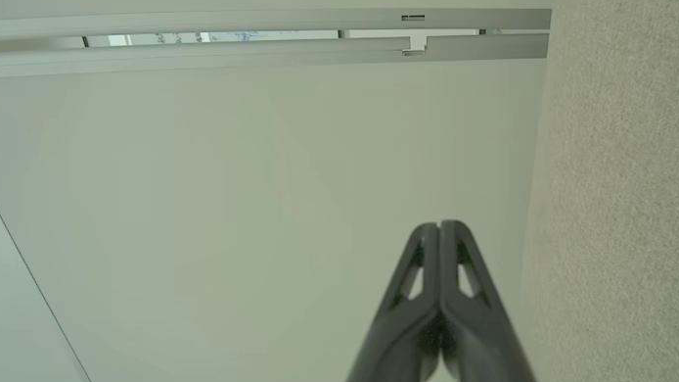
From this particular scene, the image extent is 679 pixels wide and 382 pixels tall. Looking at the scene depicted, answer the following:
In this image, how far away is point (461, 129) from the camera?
804 millimetres

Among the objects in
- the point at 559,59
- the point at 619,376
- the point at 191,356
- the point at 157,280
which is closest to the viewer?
the point at 619,376

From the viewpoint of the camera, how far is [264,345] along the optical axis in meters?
1.07

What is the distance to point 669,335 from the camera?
0.22m

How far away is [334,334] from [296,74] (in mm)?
559

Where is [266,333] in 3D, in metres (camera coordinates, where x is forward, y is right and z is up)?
(1.057, -0.151, -0.302)

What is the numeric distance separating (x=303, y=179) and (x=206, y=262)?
0.867 feet

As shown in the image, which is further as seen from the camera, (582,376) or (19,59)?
(19,59)

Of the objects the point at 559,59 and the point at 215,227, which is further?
the point at 215,227

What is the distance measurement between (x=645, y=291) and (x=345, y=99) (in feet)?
2.04

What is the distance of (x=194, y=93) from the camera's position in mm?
823

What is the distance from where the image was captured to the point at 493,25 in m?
0.72

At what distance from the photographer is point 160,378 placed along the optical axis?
114.3 centimetres

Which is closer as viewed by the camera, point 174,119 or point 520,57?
point 520,57

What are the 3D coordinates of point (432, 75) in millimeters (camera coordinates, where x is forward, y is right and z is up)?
(769, 151, 187)

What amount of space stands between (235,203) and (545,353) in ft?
2.04

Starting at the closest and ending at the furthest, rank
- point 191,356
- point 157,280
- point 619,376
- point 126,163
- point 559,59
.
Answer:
point 619,376 < point 559,59 < point 126,163 < point 157,280 < point 191,356

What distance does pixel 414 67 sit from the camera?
0.77 meters

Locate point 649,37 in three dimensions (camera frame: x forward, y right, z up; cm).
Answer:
(22.9, 16.1, 8.1)

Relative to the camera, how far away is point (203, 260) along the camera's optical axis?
0.98 m

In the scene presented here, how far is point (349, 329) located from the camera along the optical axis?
1.04 m

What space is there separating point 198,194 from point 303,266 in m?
0.24

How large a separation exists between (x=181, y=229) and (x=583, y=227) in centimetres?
77.5
